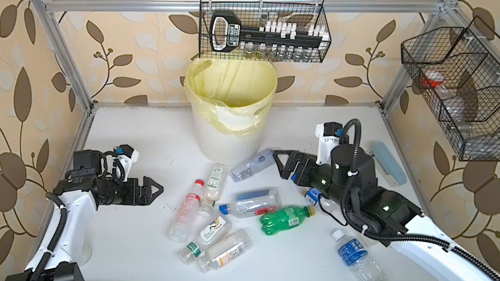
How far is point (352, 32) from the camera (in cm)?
101.8
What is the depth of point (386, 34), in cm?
101.8
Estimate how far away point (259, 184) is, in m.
0.995
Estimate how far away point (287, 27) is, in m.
0.826
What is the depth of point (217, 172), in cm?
96.6
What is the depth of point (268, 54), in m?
0.911
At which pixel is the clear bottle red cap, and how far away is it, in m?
(184, 216), 0.876 m
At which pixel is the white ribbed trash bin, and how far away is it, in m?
(231, 119), 0.837 m
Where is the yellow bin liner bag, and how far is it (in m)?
(239, 94), 1.059 m
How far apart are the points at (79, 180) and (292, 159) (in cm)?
42.9
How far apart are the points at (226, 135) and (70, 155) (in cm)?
61.8
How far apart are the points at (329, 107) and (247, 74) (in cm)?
41.4
